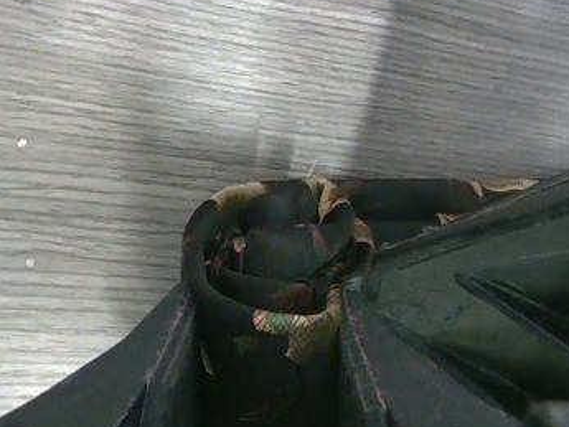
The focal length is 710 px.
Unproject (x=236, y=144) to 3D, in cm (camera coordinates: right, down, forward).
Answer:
(-1.3, -1.8, 18.7)

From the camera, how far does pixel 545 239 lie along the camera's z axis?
145 mm

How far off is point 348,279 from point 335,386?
0.037 metres

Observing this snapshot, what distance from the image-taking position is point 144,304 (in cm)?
19.0

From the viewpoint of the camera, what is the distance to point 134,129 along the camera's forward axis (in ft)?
0.579

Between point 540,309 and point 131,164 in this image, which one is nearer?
point 540,309

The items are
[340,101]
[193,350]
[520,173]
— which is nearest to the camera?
[193,350]

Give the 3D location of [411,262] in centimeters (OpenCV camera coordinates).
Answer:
(3.0, 1.2, 16.7)

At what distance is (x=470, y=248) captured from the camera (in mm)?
156

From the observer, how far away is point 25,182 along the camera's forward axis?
17.1 cm

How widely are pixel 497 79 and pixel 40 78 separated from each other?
4.99 inches

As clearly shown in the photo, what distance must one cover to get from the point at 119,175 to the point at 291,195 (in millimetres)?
52

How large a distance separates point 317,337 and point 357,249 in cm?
3.3

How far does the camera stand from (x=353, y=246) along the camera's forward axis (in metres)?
0.144

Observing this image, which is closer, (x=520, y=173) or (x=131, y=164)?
(x=131, y=164)

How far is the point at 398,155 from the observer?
204 mm

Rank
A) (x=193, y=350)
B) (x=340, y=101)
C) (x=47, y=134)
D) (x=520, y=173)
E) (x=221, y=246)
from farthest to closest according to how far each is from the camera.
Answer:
(x=520, y=173)
(x=340, y=101)
(x=47, y=134)
(x=221, y=246)
(x=193, y=350)

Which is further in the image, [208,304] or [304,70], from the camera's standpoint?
[304,70]

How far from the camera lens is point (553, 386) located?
0.505 ft

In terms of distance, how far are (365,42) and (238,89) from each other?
3.7cm

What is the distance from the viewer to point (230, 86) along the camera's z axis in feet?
0.597

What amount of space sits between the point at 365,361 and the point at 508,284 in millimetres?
67

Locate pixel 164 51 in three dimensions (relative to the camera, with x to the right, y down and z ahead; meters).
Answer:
(-0.029, -0.040, 0.174)
